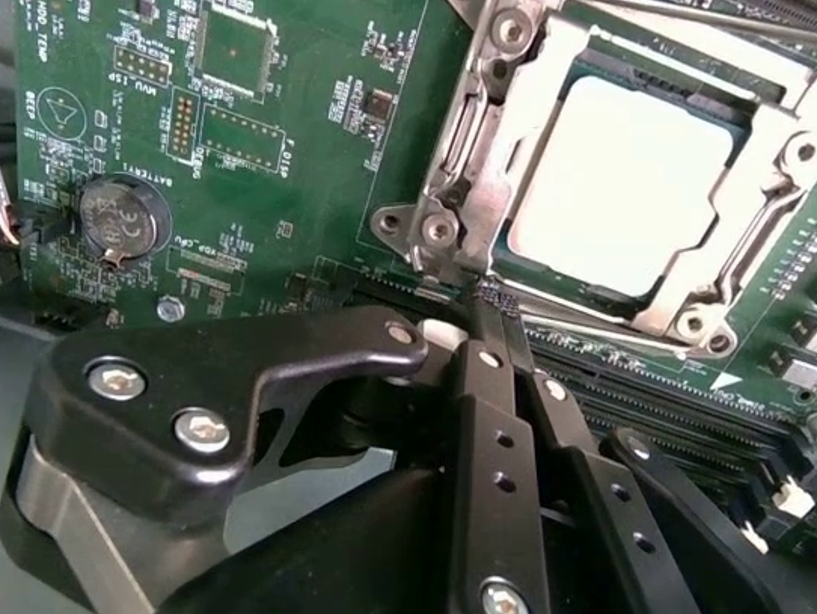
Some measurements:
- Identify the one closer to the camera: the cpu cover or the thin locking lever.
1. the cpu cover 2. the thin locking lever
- 1.
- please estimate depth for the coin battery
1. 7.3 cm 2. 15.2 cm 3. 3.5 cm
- 2.
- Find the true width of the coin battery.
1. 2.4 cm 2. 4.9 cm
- 1.
